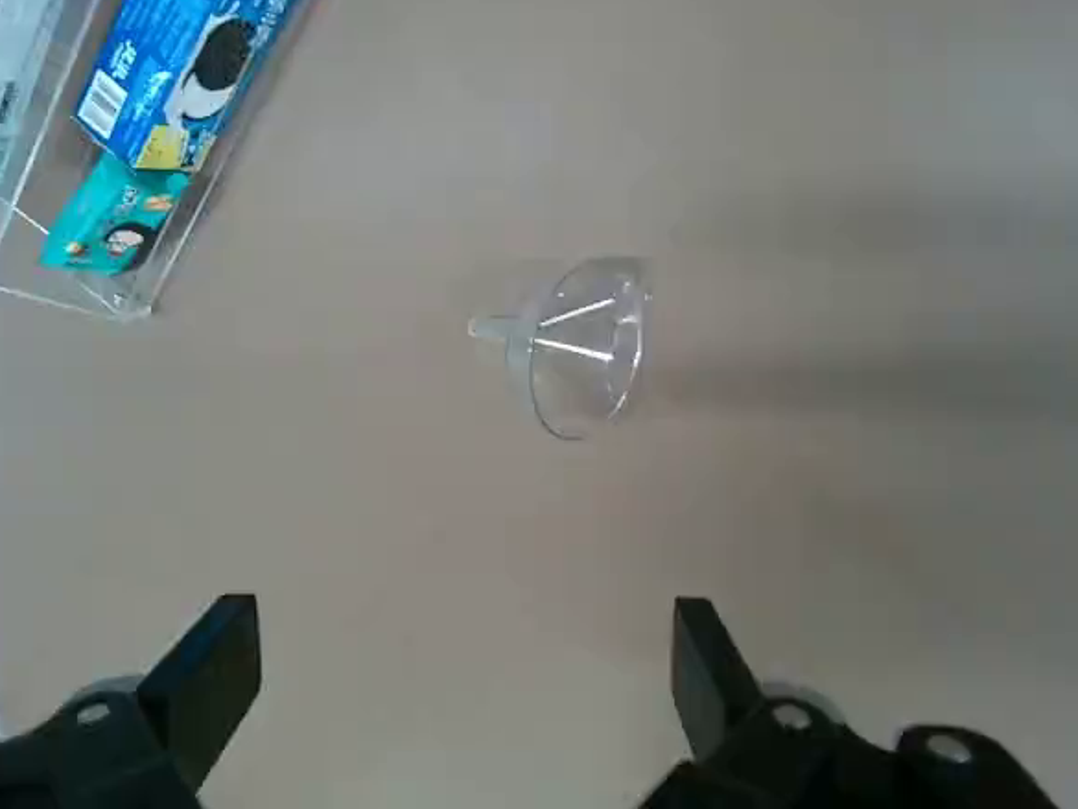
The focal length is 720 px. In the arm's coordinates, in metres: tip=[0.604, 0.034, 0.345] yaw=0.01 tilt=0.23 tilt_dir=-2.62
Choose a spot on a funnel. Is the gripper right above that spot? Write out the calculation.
Funnel: pixel (579, 354)
Spot straight below the gripper: (606, 332)
Offset right in the picture ≈ -0.018 m
Offset up in the picture ≈ -0.016 m
Picture right, in the arm's axes = (cos(yaw), sin(yaw)) = (cos(0.01), sin(0.01)) = (1.000, 0.010)
Picture up, in the arm's axes = (-sin(yaw), cos(yaw)) = (-0.010, 1.000)
Move = offset right × picture right + offset up × picture up = -0.018 × (1.000, 0.010) + (-0.016) × (-0.010, 1.000) = (-0.018, -0.016) m
Goal = tip + move = (0.604, 0.034) + (-0.018, -0.016) = (0.586, 0.018) m
Length of the move = √((-0.018)² + (-0.016)²) = 0.024 m
Lined up (within 0.02 m)? 0.024 ≥ 0.02, so no
